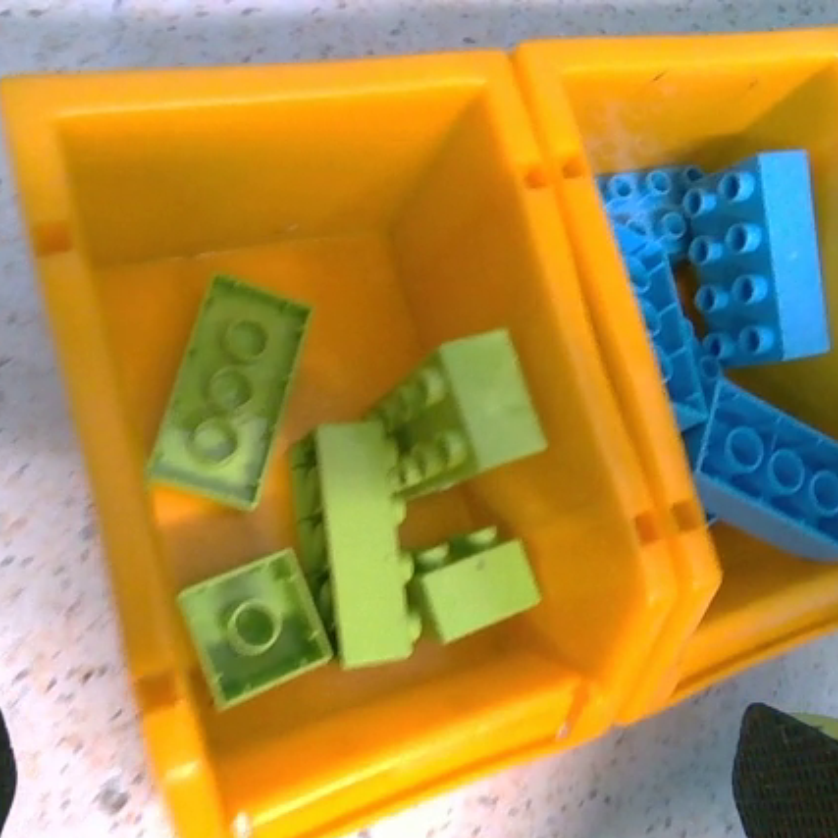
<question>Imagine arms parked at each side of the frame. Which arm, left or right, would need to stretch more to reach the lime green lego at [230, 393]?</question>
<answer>right</answer>
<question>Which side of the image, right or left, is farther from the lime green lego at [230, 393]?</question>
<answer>right</answer>
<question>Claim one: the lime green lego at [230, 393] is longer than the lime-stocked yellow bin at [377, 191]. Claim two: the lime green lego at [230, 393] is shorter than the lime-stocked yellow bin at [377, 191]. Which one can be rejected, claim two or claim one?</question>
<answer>claim one</answer>
